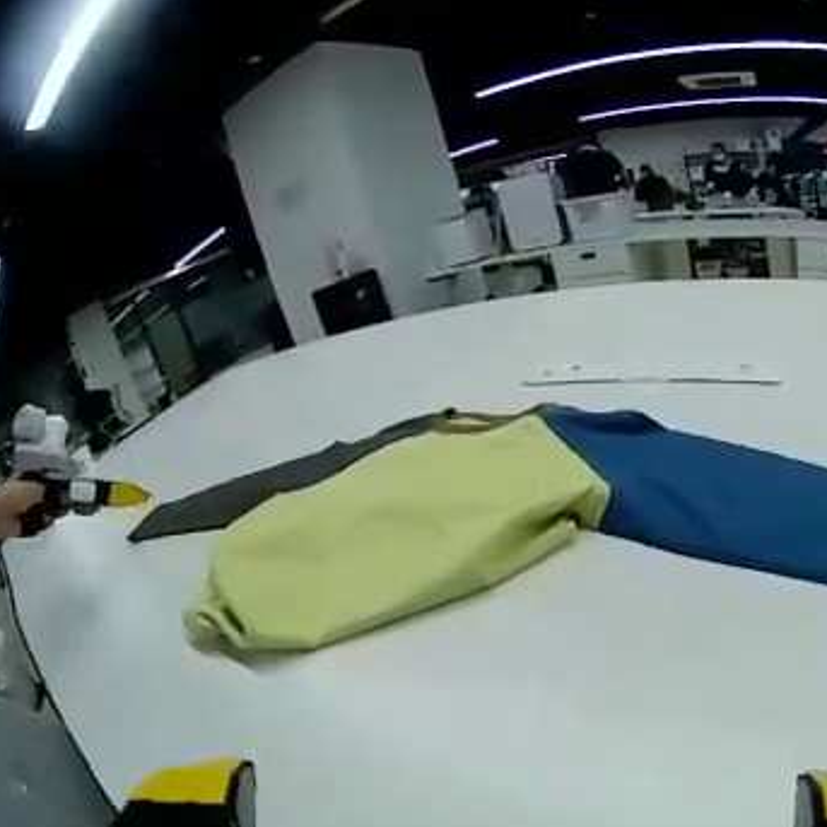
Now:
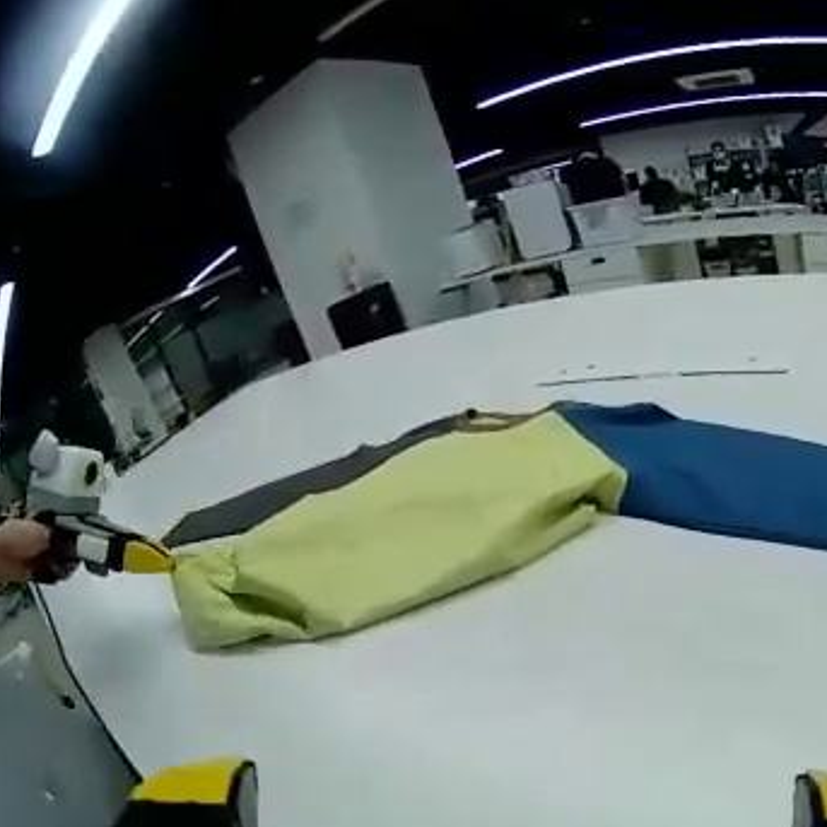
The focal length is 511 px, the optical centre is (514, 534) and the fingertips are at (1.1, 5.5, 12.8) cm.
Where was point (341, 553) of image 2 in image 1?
[309, 563]
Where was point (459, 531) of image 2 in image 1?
[431, 545]
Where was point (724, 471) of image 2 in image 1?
[710, 489]
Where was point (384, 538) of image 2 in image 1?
[354, 549]
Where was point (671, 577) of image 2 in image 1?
[652, 605]
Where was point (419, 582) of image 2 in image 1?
[388, 599]
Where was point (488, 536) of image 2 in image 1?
[462, 551]
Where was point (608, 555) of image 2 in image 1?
[589, 575]
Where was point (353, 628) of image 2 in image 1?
[324, 642]
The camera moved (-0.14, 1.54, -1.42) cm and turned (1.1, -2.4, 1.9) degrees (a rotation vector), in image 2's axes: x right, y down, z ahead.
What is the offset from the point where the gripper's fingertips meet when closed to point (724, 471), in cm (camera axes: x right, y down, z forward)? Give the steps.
Same point in image 1: (710, 489)
Lens distortion: too large to triangulate
Estimated depth ≈ 33.3 cm
Right of the camera ≈ 14.6 cm
Down from the camera ≈ -4.4 cm
From the fingertips = (right, down, depth) - fingertips = (14.6, -4.4, 33.3) - (1.1, 5.5, 12.8) = (13.5, -9.9, 20.5) cm
Between the fingers? no
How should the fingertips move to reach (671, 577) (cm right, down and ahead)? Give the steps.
Same point in image 1: (652, 605)
Lens distortion: small
With the camera's turn undone = (652, 605) rotated by (-1.1, 2.4, -1.9) degrees = (678, 611)
Parallax in y = 611 - 577 = 34 px
Pixels from centre = 611 - 534 = 77 px
Depth = (focal length · move down - pixels from centre · move ahead) / parallax = (511 · 1.54 - 77 · (-1.42)) / 34 = (786.94 - (-109.34)) / 34 = 896.28 / 34 = 26.4 cm
Right of the camera ≈ 8.4 cm
Down from the camera ≈ 2.3 cm
From the fingertips = (right, down, depth) - fingertips = (8.4, 2.3, 26.4) - (1.1, 5.5, 12.8) = (7.3, -3.2, 13.6) cm
Between the fingers? no
